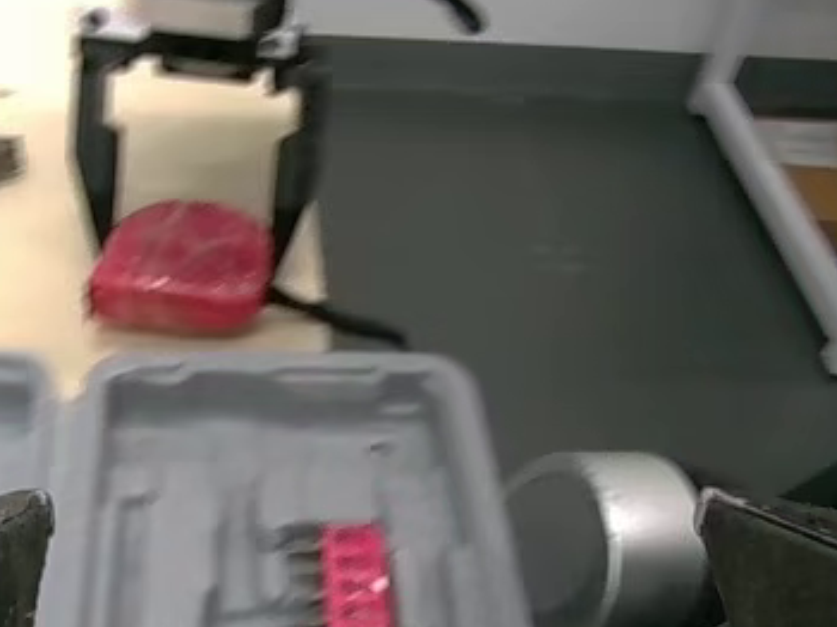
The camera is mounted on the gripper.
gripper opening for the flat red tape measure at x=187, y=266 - 6 centimeters.
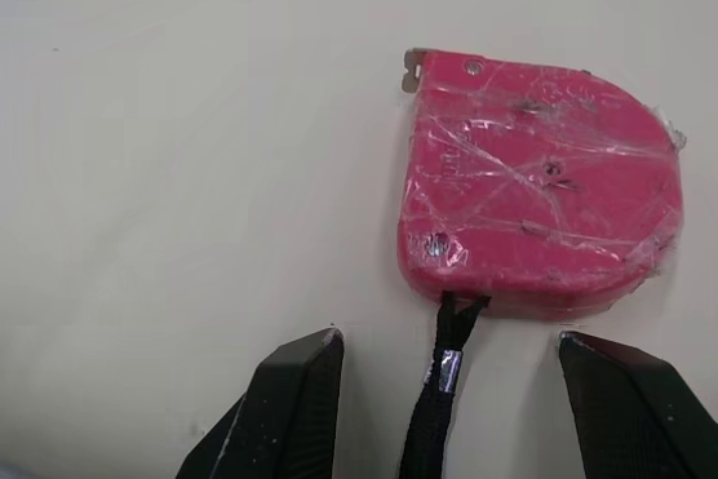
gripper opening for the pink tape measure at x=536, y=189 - 6 centimeters.
